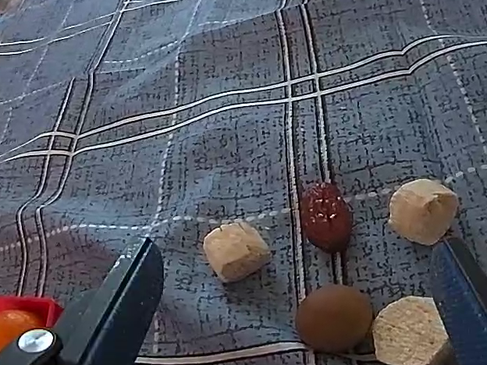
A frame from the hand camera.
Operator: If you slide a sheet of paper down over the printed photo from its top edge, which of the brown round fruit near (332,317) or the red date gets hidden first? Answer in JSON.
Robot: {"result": "the red date"}
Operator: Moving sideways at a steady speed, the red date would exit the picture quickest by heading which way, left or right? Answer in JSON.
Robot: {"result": "right"}
